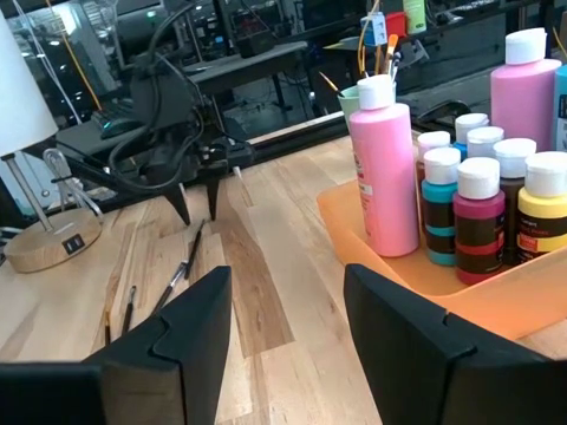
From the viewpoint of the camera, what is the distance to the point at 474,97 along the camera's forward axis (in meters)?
3.38

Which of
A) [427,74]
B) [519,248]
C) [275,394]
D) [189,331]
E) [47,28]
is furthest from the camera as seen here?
[427,74]

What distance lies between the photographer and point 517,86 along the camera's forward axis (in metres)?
0.33

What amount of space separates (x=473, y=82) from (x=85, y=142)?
376.5 centimetres

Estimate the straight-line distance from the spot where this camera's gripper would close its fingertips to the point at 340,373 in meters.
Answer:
0.19

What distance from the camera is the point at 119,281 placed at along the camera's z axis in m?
0.45

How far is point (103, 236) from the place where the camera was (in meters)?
0.59

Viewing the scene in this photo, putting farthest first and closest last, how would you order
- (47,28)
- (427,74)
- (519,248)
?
(427,74) > (47,28) > (519,248)

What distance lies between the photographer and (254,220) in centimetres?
51.2

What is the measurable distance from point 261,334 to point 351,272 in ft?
0.79

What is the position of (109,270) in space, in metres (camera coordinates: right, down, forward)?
(-0.228, 0.076, 0.483)

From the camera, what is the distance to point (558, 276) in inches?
9.59

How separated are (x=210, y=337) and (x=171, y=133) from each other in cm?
38.5

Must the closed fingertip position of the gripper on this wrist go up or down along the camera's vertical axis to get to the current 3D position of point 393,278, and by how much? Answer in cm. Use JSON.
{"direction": "down", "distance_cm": 2.3}

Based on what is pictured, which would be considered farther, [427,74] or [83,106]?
[427,74]

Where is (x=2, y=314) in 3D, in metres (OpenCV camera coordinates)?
(-0.349, 0.127, 0.447)

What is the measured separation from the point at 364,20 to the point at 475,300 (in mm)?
2359

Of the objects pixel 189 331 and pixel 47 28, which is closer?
pixel 189 331

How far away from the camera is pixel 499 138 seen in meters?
0.32

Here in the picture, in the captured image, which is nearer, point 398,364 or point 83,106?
point 398,364

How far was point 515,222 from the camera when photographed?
0.955 ft

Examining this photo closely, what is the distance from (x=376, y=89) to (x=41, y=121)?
1.515 ft

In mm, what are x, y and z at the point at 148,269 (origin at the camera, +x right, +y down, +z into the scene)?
(-168, 71, 462)

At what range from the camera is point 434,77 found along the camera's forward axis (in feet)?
12.46

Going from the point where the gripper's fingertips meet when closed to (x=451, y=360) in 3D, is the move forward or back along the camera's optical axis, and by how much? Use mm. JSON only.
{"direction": "back", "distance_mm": 50}

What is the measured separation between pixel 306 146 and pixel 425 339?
67.9cm

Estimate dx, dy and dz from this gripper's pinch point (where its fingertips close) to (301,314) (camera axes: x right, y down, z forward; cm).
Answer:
(1.2, 7.0, 22.3)
